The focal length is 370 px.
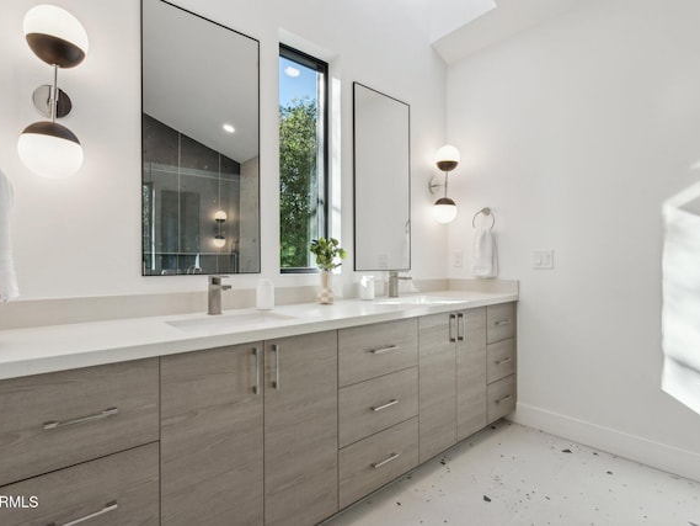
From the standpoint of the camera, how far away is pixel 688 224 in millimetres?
1889

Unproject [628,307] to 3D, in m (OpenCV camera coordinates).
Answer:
(1.53, 0.24, 2.09)

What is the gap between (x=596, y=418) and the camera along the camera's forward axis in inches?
86.7

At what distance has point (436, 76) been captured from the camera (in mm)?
2847

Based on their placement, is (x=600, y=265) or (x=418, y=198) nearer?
(x=600, y=265)

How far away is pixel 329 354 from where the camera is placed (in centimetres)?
144

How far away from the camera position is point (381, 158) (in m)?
2.47

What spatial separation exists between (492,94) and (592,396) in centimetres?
205

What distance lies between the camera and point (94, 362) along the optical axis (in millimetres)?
928

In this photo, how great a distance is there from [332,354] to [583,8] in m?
2.50

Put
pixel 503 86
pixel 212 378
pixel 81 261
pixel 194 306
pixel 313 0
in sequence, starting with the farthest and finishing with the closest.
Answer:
pixel 503 86, pixel 313 0, pixel 194 306, pixel 81 261, pixel 212 378

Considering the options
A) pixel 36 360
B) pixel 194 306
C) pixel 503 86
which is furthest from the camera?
pixel 503 86

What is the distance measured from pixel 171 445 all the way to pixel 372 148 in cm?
196

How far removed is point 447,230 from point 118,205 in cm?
222

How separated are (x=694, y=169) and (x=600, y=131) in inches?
19.4

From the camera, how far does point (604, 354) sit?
2174 mm

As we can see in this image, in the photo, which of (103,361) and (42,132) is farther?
(42,132)

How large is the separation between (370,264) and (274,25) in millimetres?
1420

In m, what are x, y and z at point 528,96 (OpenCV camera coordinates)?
(1.17, -1.09, 2.48)

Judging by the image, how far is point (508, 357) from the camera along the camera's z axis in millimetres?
2489

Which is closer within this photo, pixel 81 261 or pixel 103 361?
pixel 103 361

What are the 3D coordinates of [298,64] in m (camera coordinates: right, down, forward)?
(-0.30, -1.15, 2.16)

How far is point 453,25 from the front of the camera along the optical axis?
2.62m
